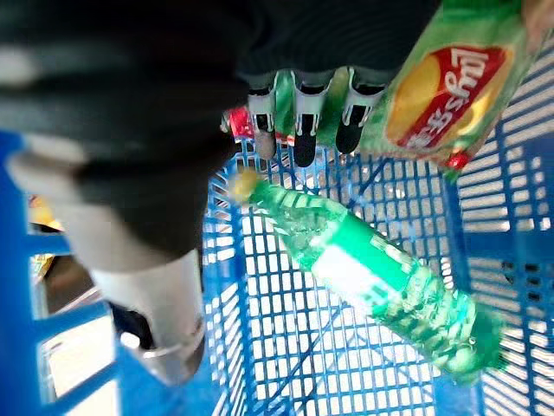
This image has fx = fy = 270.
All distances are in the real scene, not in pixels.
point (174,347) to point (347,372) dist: 9 in.
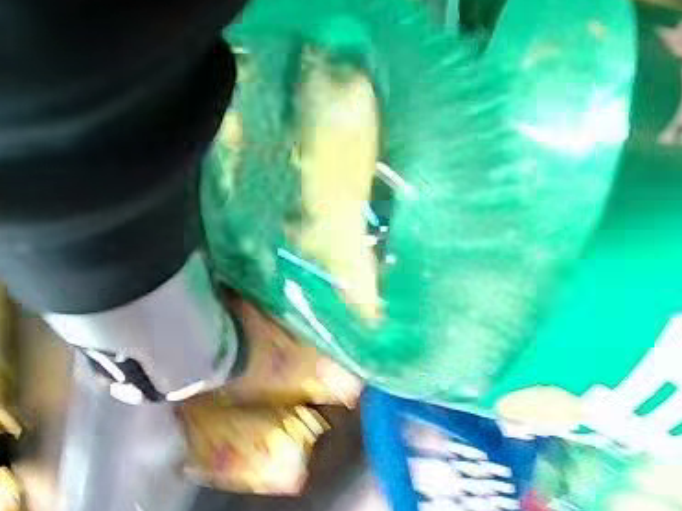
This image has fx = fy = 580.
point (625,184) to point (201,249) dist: 2 in.
